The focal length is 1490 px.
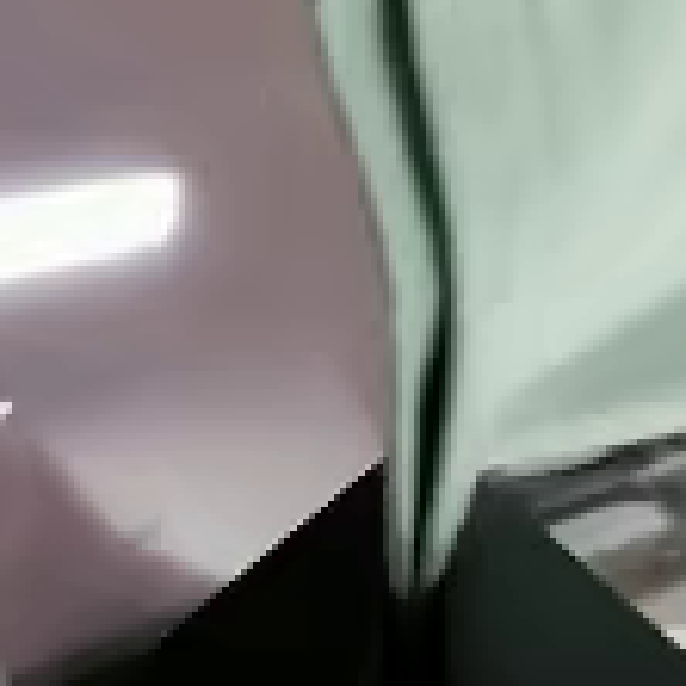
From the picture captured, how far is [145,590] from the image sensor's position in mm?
281

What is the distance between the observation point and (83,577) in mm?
267

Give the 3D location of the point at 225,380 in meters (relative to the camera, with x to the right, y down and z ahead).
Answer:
(-0.019, 0.006, 0.249)

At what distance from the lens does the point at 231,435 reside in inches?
10.26

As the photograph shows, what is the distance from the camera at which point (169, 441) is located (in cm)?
25.2

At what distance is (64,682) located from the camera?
11.31 inches

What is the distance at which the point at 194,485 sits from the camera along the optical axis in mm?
265

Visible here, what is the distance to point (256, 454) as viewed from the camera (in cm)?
26.9

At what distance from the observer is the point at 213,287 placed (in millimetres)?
231

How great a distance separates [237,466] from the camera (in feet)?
0.882

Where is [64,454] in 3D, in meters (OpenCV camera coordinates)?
(-0.044, 0.018, 0.240)

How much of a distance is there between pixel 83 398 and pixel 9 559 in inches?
1.44

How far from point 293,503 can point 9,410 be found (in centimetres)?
7.7

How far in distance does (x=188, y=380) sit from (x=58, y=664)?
71 mm

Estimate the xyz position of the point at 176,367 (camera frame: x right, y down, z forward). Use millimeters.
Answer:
(-27, 4, 240)
